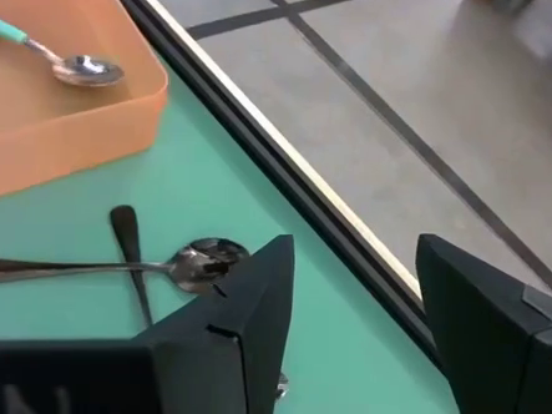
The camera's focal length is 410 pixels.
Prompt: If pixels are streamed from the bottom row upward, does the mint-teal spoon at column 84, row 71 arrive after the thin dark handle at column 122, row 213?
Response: yes

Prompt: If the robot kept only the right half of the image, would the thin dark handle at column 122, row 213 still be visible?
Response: no

